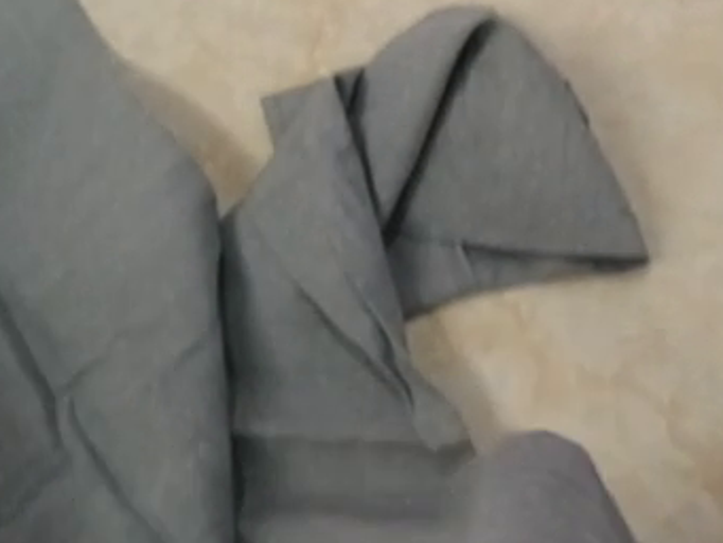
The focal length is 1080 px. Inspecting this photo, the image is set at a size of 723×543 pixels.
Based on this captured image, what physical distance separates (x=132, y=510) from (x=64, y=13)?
24.3cm

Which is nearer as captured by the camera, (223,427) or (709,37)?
(223,427)

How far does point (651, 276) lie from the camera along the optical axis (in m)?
0.370

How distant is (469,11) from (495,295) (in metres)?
0.100

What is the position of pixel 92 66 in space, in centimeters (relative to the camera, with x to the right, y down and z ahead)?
(-11.5, -8.7, 45.3)

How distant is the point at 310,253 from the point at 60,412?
0.103m

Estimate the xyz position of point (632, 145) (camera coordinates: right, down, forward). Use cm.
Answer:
(10.2, -4.8, 40.0)

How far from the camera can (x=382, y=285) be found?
356 mm

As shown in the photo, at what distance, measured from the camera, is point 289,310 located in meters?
0.368

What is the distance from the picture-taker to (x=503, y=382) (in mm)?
359

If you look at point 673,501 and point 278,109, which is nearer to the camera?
point 673,501

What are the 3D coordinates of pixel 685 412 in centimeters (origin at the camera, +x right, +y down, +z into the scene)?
(10.6, 4.6, 34.4)

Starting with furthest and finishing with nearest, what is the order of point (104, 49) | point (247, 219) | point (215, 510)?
point (104, 49) > point (247, 219) > point (215, 510)

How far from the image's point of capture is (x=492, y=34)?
356 millimetres

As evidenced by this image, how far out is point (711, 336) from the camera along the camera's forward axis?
356 mm

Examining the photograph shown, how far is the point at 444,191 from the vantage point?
1.229 feet

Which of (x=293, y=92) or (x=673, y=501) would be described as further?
(x=293, y=92)

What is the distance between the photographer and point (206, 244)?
14.66 inches

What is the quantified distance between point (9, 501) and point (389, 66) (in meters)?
0.200

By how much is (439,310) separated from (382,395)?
0.041 m

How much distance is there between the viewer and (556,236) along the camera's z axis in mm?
365

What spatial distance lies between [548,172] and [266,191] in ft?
0.326

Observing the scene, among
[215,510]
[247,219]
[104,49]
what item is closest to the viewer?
[215,510]
